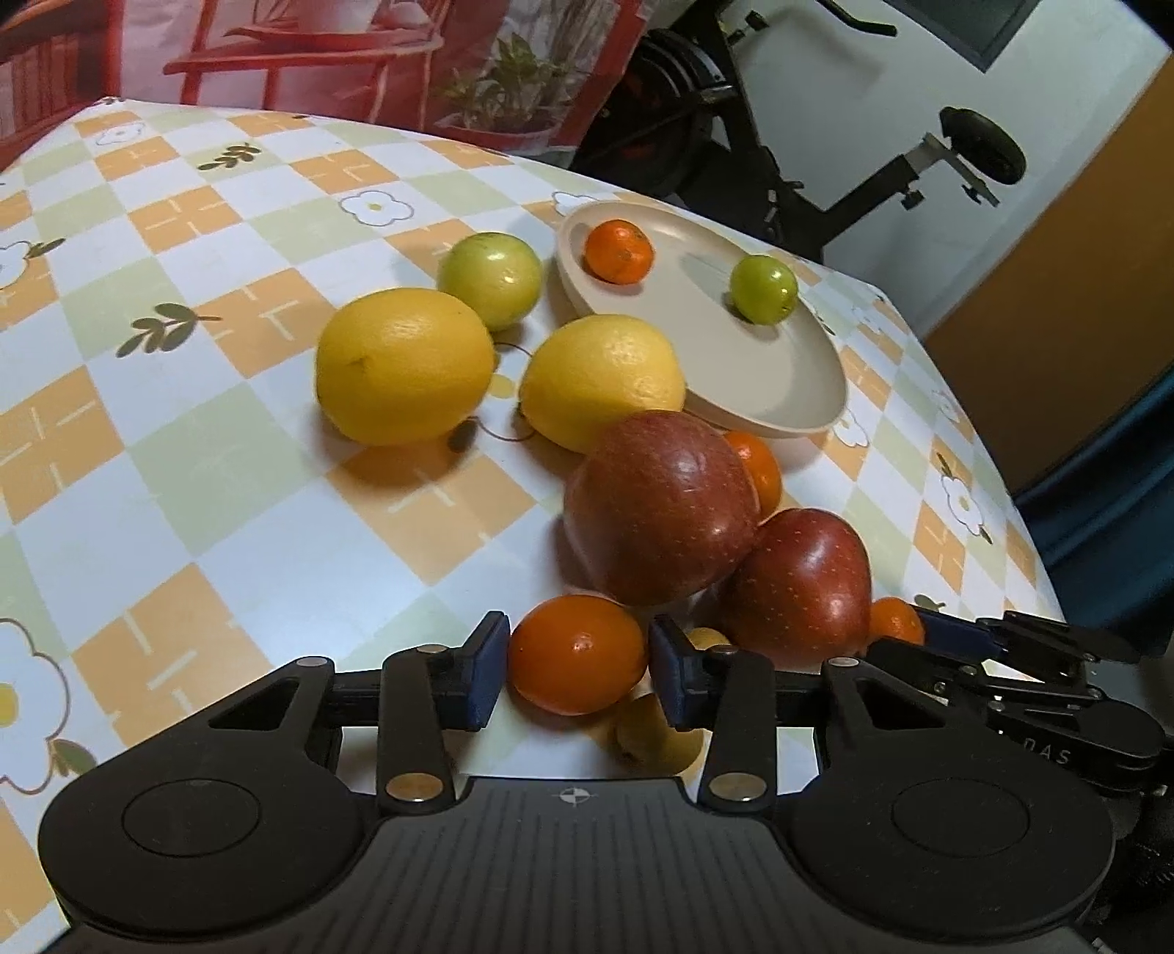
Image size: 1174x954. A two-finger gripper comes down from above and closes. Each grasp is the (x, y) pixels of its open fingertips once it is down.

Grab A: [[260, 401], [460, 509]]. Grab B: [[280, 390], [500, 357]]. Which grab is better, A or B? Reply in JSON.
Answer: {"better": "B", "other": "slips"}

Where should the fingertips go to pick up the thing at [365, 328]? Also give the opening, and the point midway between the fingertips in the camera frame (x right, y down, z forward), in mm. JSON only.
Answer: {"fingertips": [[305, 347], [496, 434]], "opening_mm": 78, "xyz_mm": [-63, -38, 182]}

